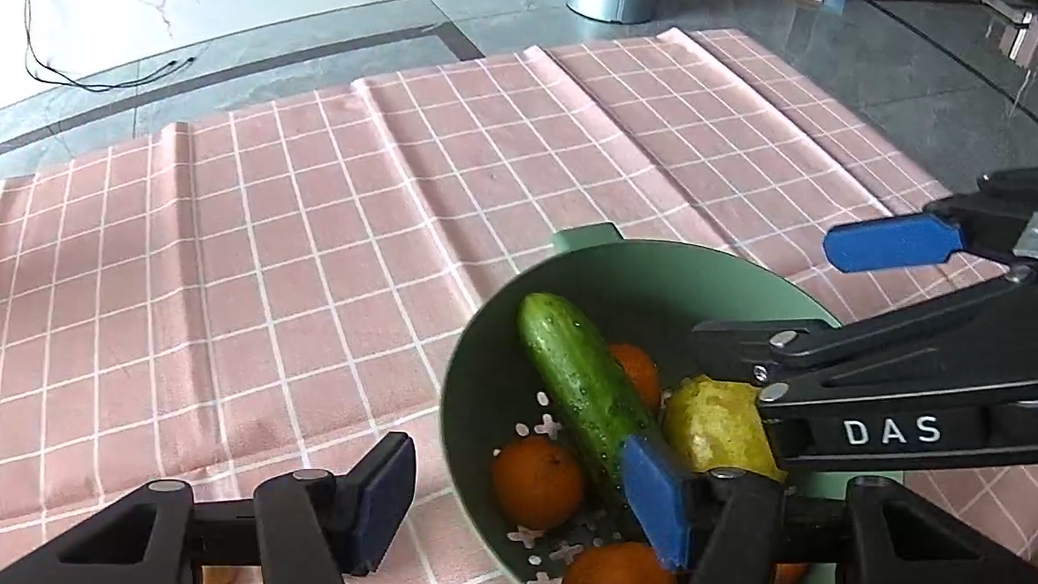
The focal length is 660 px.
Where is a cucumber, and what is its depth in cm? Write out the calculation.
Location: (591, 390)
Opposite edges: (553, 400), (620, 366)
Size in pixels = sqrt((620 - 553)^2 + (400 - 366)^2) = 75 px
Physical size: about 3.1 cm
Depth = focal length * physical size / size in pixels = 660 * 3.1 / 75 = 27.3 cm
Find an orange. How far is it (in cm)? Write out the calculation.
Location: (537, 478)
Opposite edges: (523, 437), (553, 526)
Size in pixels = sqrt((553 - 523)^2 + (526 - 437)^2) = 94 px
Physical size: about 4.2 cm
Depth = focal length * physical size / size in pixels = 660 * 4.2 / 94 = 29.5 cm
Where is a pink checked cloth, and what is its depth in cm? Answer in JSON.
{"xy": [222, 302], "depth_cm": 37.4}
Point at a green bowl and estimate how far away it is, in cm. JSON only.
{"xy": [644, 294], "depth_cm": 32.4}
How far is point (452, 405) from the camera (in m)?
0.25
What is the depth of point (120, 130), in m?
1.19
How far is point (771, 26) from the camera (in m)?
1.70
